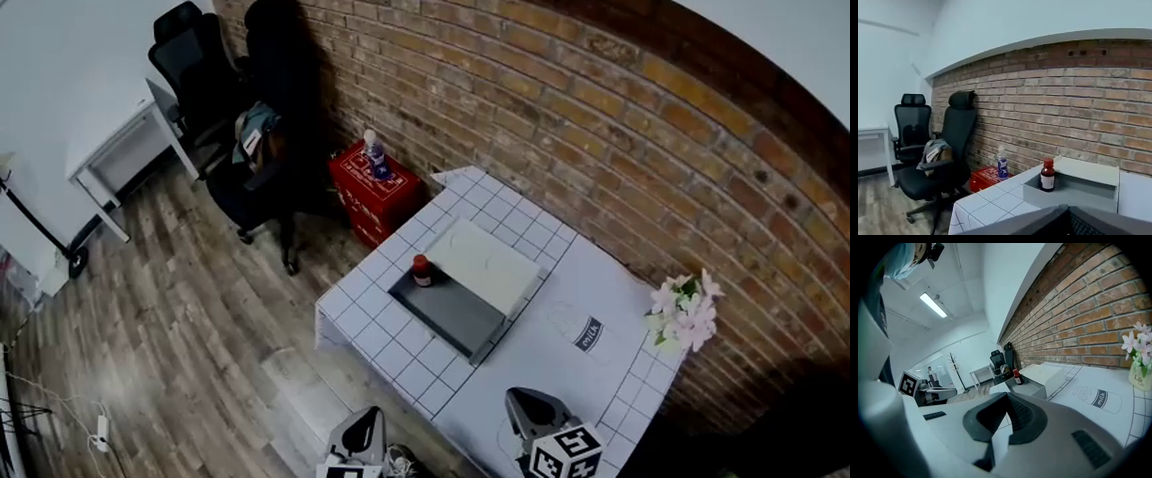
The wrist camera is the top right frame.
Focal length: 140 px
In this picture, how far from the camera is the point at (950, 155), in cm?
124.7 cm or so.

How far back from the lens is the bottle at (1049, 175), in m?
0.384 m, roughly.

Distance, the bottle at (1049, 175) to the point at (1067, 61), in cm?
About 67.7 cm, straight-line.

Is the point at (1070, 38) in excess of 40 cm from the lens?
Yes.

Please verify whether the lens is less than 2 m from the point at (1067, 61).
Yes.

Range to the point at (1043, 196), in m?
Roughly 0.315 m from the viewpoint.

